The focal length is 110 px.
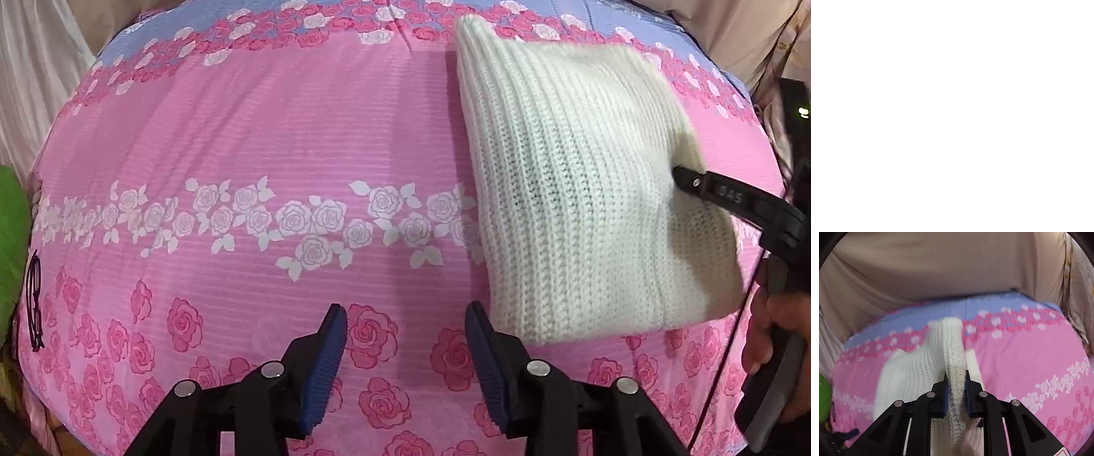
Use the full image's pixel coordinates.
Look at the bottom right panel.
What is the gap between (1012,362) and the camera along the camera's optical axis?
9.76 inches

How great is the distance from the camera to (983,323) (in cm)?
35.0

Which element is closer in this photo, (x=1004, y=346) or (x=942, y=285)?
(x=1004, y=346)

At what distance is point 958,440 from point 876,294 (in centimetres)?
69.5

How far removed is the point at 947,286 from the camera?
42.1 cm

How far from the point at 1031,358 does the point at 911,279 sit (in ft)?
1.772

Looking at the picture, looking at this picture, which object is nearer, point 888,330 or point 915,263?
point 915,263

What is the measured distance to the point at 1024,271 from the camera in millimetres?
303

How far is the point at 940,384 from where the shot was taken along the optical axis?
95 millimetres

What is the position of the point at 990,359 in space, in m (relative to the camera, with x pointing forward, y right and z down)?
(0.267, 0.086, 0.028)

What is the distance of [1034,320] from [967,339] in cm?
27.9

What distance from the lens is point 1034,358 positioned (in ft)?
0.787

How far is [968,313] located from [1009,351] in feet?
0.710

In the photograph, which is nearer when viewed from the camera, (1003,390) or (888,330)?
(1003,390)

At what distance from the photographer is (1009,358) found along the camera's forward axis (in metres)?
0.257

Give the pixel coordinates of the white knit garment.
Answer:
(954, 352)

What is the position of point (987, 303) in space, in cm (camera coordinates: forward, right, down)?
(41.4, 12.9, -18.8)

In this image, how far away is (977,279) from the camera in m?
0.380
